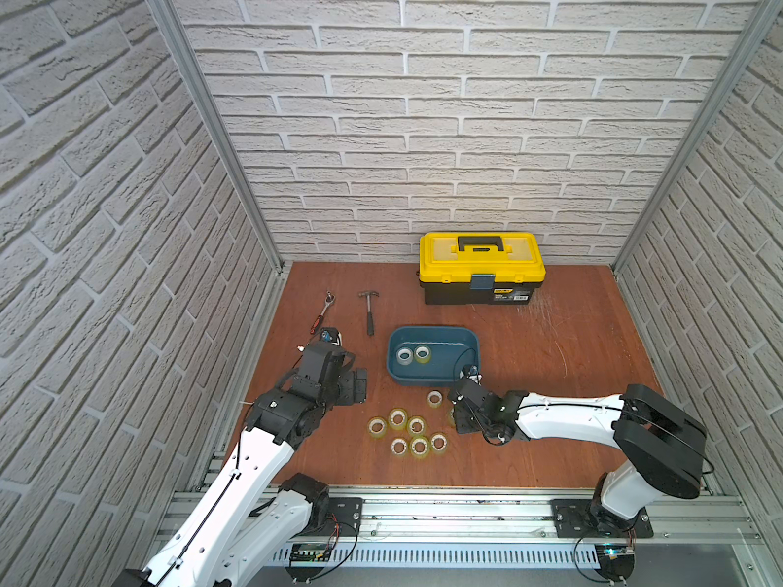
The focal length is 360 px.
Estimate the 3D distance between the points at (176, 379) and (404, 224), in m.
0.726
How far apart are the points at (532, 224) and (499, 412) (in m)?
0.703
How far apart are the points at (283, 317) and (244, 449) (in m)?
0.664
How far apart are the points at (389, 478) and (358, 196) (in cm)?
76.9
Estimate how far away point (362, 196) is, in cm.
106.7
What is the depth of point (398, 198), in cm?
106.9
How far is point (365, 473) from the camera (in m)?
0.820
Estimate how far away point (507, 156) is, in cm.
97.1
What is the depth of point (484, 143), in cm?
94.2
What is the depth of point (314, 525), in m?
0.672
